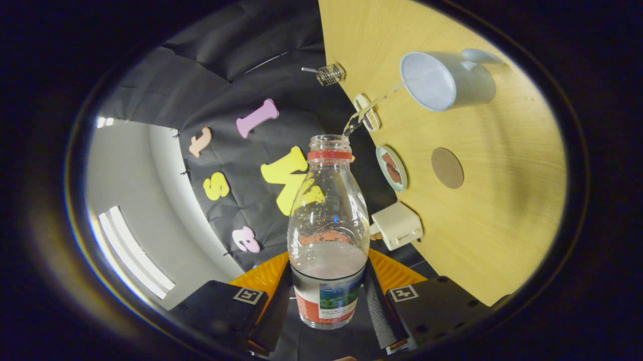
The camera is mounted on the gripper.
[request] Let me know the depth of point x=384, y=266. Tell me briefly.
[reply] Close to 3.9 inches.
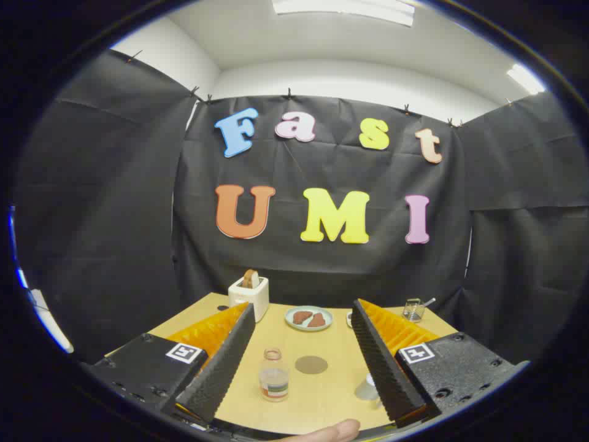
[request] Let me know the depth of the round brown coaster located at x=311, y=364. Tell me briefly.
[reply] Close to 16.1 inches.
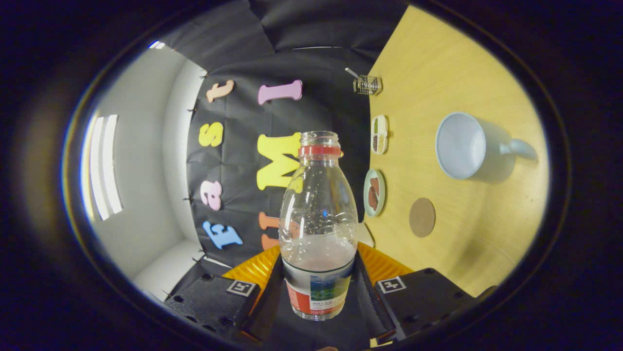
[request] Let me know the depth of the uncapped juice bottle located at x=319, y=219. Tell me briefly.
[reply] Close to 3.7 inches.
